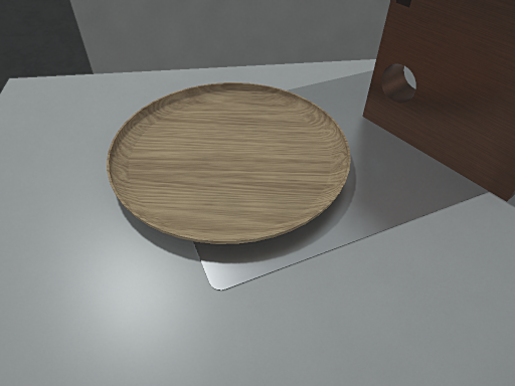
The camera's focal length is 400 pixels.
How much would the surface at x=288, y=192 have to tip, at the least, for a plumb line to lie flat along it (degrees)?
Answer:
90°
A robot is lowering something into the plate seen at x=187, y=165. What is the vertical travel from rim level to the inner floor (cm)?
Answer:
1 cm
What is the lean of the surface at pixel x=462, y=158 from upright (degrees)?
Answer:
0°
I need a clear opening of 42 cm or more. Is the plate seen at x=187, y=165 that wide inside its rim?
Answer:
no
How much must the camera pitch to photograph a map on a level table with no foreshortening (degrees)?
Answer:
44°
